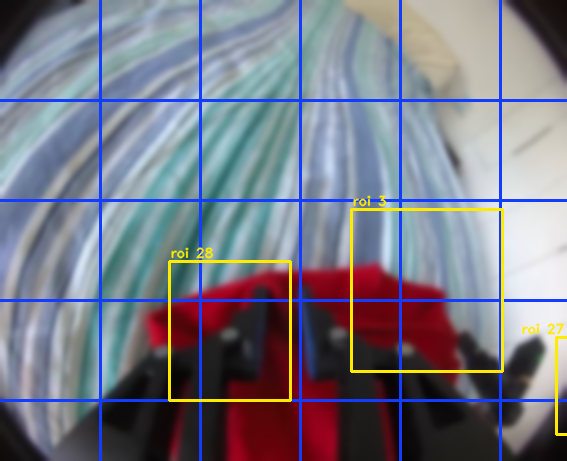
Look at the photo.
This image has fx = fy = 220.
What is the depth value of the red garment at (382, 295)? roughly 17 cm
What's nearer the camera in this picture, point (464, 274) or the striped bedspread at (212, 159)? the striped bedspread at (212, 159)
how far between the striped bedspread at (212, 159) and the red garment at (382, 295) roughly 18 cm
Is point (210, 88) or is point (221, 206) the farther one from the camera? point (210, 88)
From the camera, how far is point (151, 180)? roughly 14 cm
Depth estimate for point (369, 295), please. roughly 17 cm
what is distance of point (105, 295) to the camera roughly 10 cm
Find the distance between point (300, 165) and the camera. roughly 21 cm
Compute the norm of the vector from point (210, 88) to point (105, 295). roughly 23 cm
